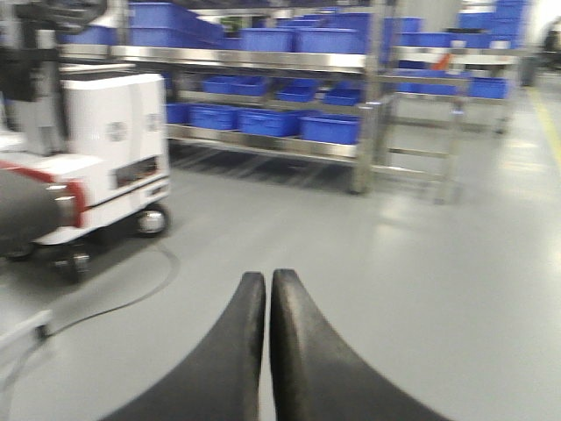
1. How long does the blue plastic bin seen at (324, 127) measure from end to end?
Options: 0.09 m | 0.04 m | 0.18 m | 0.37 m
0.37 m
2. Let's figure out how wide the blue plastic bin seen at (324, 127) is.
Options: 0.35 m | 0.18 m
0.18 m
